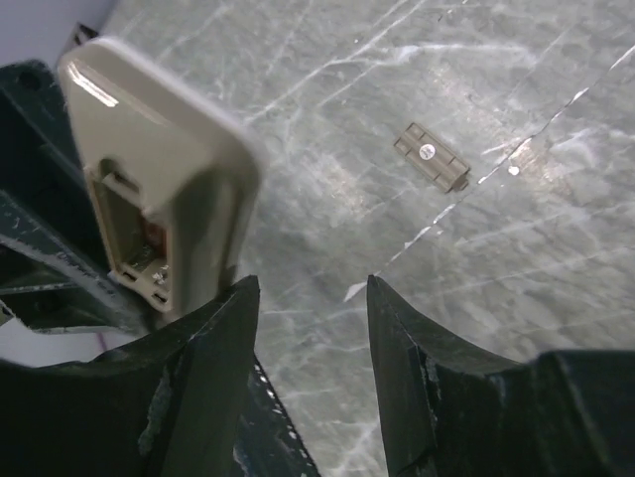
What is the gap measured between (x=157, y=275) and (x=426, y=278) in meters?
0.19

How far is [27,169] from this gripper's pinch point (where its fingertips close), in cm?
13.4

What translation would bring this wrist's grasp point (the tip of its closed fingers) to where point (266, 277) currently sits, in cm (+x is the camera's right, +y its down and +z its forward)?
(-4.7, 1.8, 19.9)

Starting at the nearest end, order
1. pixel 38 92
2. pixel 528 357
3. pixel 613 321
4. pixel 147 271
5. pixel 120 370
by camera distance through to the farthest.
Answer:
1. pixel 120 370
2. pixel 147 271
3. pixel 38 92
4. pixel 613 321
5. pixel 528 357

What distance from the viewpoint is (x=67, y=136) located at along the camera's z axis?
163 millimetres

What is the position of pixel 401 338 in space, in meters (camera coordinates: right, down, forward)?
(0.017, 0.023, 0.087)

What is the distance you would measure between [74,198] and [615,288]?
286 mm

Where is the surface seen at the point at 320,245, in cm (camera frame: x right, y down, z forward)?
(-0.3, 0.8, 32.1)

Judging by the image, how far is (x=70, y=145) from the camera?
16.2 centimetres

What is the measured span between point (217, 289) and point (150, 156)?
0.06m

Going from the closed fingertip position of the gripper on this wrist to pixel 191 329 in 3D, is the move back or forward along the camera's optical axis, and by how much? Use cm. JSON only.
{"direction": "back", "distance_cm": 5.7}

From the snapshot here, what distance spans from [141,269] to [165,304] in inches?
0.56

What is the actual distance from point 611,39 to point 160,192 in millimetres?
271

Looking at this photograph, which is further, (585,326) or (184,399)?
(585,326)

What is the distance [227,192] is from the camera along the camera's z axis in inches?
3.33

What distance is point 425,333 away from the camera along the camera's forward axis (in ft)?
0.29

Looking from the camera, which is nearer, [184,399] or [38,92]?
[184,399]

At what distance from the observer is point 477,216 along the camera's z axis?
0.26m

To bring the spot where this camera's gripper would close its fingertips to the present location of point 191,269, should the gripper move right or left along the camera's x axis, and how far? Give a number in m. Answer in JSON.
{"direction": "left", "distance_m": 0.033}

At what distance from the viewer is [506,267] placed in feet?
0.81

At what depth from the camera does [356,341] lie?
0.30 m

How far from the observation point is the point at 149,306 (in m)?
0.14

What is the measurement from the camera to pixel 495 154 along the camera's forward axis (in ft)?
0.84

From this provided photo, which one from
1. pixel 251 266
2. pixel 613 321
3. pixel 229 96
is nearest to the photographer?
pixel 613 321

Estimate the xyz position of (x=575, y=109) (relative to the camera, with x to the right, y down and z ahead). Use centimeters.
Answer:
(15.2, -7.6, 23.3)

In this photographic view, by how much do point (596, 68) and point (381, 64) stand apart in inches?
5.63
